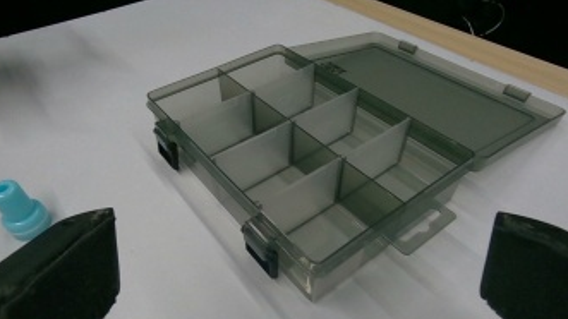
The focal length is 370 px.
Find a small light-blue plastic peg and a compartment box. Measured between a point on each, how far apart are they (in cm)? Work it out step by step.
Small light-blue plastic peg: pixel (26, 216), depth ~ 24.1 cm
Compartment box: pixel (314, 110), depth ~ 26.2 cm
Gap across the image ~ 20.4 cm
Depth gap = 26.2 - 24.1 = 2.1 cm
Distance = sqrt(gap across the image**2 + depth gap**2) = sqrt(20.4**2 + 2.1**2) = 20.5 cm
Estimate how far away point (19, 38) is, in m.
0.476
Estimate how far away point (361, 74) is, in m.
0.358
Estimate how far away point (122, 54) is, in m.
0.432
